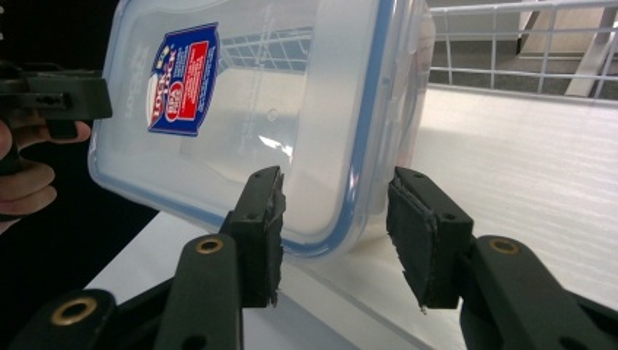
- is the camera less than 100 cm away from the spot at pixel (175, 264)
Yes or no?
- yes
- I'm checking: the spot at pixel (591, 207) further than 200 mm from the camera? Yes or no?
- yes
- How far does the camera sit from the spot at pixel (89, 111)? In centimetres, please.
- 19.0 cm
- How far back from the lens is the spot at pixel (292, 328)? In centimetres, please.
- 34.8 cm
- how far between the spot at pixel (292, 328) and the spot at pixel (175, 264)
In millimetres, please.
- 225 mm
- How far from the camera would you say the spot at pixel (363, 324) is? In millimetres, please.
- 310 mm
